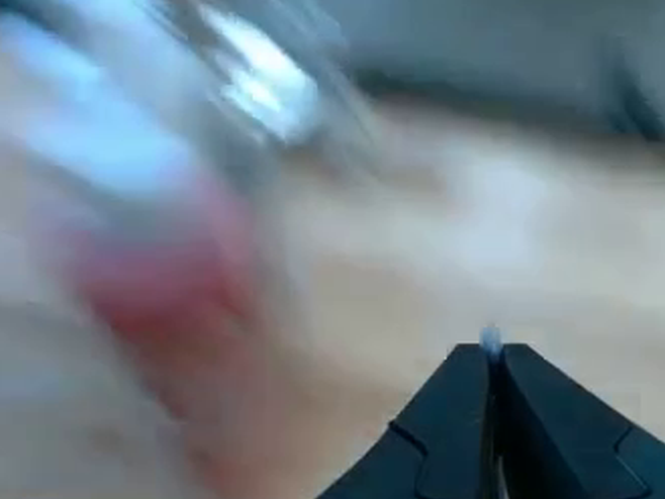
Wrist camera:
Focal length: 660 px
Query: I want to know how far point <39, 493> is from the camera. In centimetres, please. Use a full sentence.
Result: The range from the camera to point <39, 493> is 29.2 centimetres.
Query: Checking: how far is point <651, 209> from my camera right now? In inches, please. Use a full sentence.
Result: Relative to the camera, point <651, 209> sits at a depth of 15.1 inches.
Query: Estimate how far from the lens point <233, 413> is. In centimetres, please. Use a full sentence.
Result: The camera is separated from point <233, 413> by 31.0 centimetres.
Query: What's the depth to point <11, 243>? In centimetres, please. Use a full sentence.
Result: Point <11, 243> is at a depth of 39.3 centimetres.
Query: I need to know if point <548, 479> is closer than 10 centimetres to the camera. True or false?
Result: true
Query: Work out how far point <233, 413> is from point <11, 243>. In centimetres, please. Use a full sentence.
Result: The estimated distance from point <11, 243> to point <233, 413> is 17.2 centimetres.
